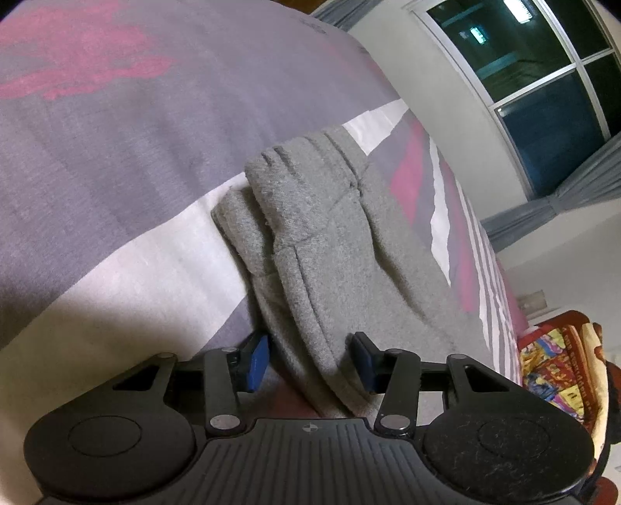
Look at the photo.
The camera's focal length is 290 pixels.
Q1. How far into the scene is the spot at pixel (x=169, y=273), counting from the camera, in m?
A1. Approximately 0.105 metres

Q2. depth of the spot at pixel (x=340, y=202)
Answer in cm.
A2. Approximately 15.4 centimetres

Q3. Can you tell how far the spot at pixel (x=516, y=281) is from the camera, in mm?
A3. Approximately 1856 millimetres

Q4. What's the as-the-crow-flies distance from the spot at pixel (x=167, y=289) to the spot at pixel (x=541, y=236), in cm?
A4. Approximately 244.8 centimetres

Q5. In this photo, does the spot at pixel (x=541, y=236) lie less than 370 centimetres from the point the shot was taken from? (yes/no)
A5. Yes

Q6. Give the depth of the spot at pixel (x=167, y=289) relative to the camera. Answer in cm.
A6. Approximately 10.3 centimetres

